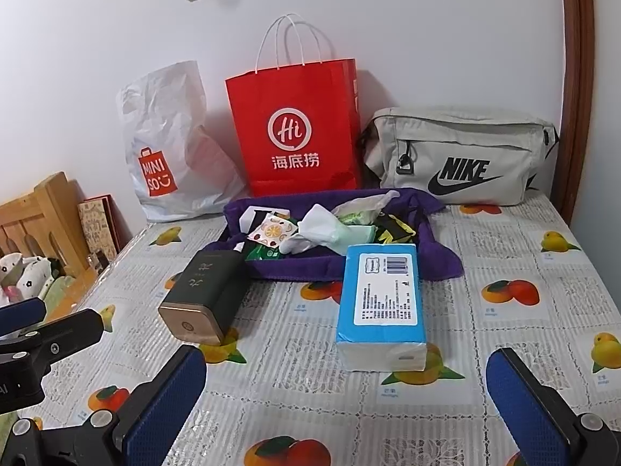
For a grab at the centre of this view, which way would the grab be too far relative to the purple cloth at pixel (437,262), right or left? left
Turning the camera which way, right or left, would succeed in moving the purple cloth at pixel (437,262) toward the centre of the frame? right
